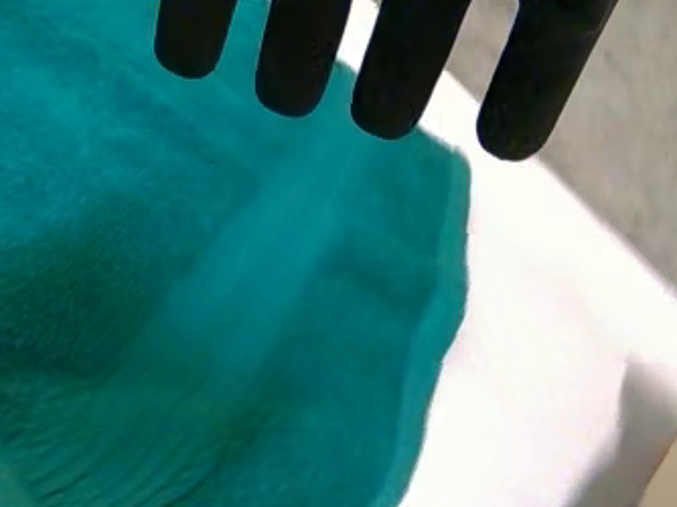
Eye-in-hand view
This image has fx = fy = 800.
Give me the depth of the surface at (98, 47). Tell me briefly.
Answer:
The estimated depth of the surface at (98, 47) from the camera is 32.2 centimeters.
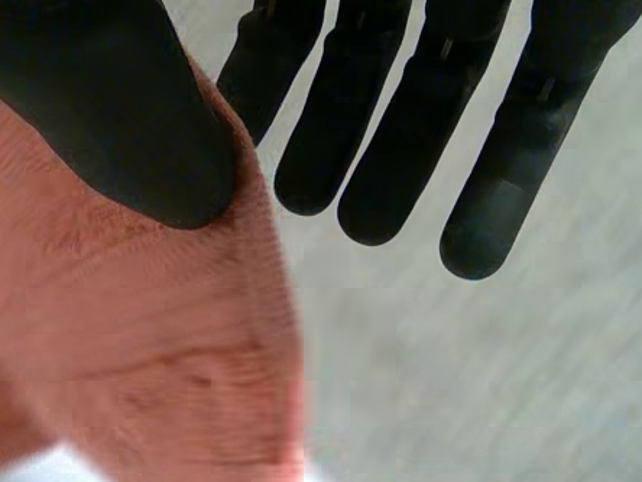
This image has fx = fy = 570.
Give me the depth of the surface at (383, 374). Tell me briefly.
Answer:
The estimated depth of the surface at (383, 374) from the camera is 60.1 centimeters.
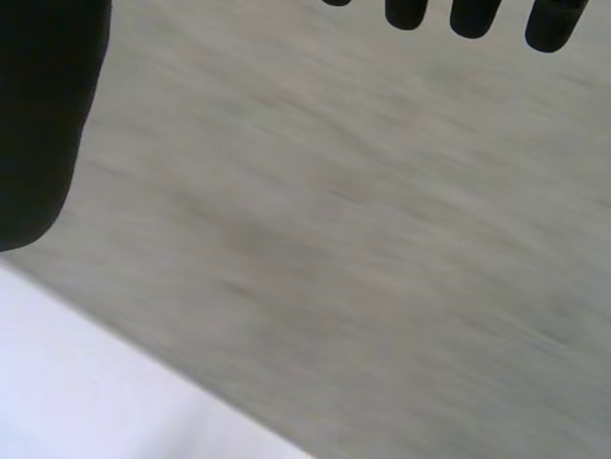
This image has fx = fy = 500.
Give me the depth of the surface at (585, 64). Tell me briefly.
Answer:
The estimated depth of the surface at (585, 64) from the camera is 47.5 centimeters.
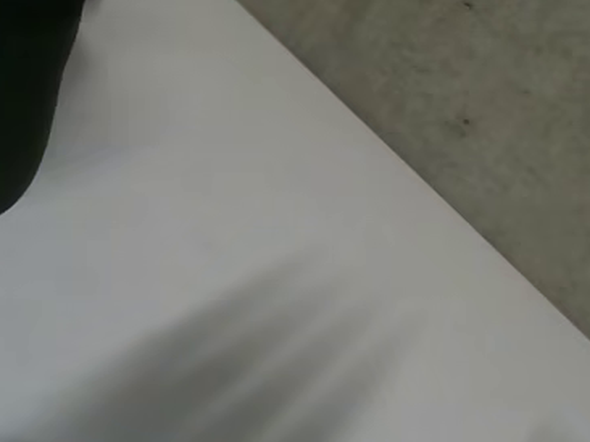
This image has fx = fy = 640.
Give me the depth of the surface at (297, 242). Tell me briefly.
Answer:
The estimated depth of the surface at (297, 242) from the camera is 44.0 centimeters.
